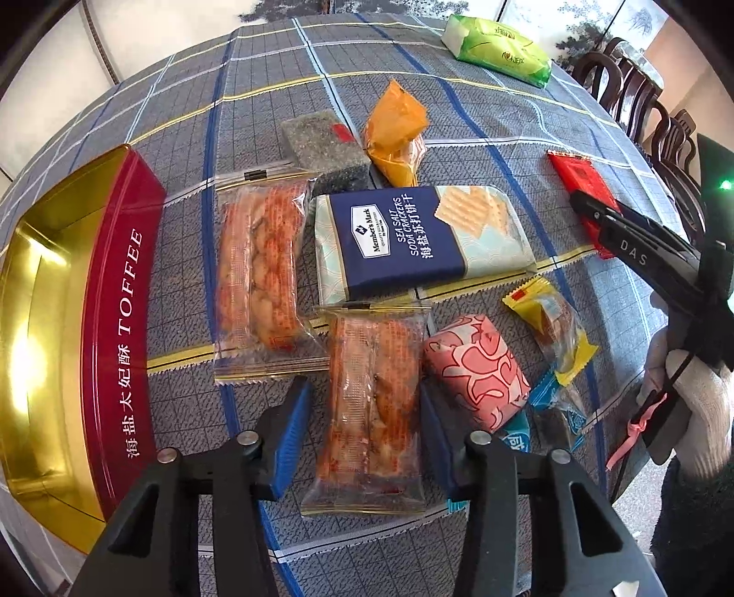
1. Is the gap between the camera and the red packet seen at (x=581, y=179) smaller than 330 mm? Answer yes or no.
Yes.
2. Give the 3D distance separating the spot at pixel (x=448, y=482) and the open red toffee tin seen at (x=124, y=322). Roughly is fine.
About 156 mm.
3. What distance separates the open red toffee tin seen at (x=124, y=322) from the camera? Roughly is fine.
About 105 mm.
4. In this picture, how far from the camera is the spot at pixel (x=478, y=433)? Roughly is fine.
About 77 mm.
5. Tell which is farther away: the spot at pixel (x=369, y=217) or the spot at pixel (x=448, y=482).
The spot at pixel (x=369, y=217).
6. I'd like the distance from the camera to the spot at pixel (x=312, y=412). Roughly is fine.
About 123 mm.
